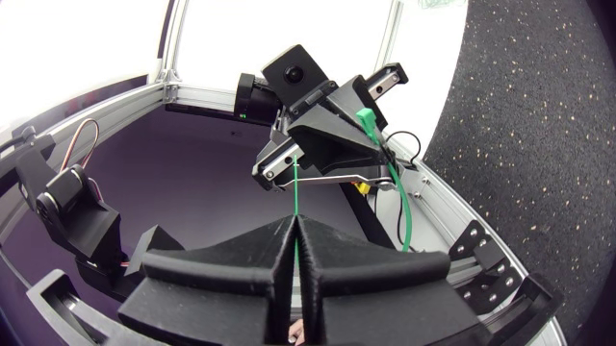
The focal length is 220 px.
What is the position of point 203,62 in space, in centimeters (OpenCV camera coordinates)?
(-33.4, -34.8, 65.9)

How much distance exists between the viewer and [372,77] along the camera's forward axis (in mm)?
179

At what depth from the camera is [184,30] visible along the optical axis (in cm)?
58.6

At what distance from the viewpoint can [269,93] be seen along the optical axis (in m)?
0.24

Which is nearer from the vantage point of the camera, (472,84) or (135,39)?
(472,84)

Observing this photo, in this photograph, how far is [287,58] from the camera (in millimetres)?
176

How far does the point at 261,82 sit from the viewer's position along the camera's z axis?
23.3cm

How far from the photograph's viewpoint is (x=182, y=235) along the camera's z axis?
1305 millimetres

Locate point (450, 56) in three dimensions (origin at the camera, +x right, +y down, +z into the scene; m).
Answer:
(0.377, -0.263, 0.399)

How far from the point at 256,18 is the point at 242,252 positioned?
2.535 ft

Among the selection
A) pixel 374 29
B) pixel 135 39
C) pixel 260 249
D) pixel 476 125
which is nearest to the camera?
pixel 260 249

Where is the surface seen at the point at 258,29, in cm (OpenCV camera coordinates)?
(-13.8, -45.2, 63.7)

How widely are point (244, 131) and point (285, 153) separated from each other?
281.7 centimetres

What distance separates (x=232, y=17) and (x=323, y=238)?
778mm

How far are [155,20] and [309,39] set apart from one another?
53.4cm

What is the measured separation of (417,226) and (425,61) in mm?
449

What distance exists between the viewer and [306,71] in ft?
0.59

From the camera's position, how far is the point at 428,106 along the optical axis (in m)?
0.48

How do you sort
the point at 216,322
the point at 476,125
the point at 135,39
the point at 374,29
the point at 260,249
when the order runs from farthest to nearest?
1. the point at 374,29
2. the point at 135,39
3. the point at 476,125
4. the point at 260,249
5. the point at 216,322

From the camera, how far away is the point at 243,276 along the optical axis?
0.04 m

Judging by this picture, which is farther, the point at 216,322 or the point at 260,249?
the point at 260,249

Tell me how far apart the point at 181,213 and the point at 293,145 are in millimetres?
1620

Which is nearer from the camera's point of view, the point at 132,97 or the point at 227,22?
the point at 132,97
